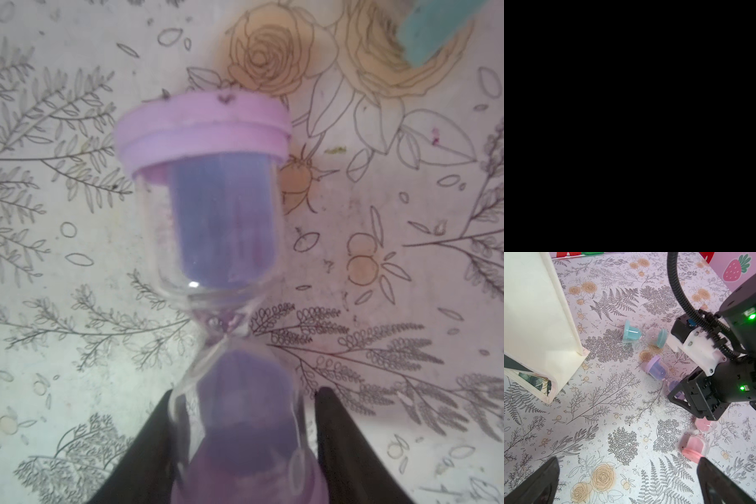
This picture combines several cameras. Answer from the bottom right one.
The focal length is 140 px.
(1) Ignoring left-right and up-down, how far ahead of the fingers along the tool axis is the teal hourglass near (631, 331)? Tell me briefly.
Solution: The teal hourglass near (631, 331): 26.6 centimetres.
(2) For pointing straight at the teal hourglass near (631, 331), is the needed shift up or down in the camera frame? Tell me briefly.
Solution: Camera frame says up.
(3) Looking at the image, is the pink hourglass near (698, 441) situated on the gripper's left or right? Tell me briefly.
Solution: Right, that's it.
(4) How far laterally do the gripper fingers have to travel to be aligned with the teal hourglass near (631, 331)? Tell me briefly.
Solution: Looks like 0.2 centimetres to the right.
